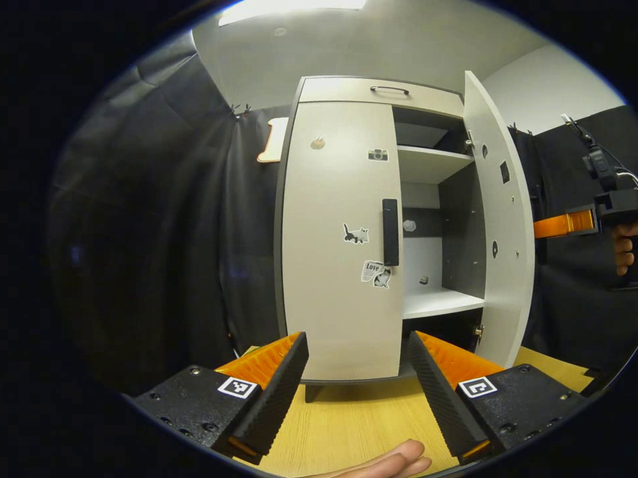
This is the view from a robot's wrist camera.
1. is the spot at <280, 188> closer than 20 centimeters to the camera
No
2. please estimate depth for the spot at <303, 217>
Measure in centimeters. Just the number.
43.1
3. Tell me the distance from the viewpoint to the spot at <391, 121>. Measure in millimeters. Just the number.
441
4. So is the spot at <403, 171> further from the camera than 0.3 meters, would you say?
Yes
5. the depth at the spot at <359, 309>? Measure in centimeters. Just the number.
41.1
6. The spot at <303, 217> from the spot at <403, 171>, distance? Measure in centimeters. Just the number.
39.6
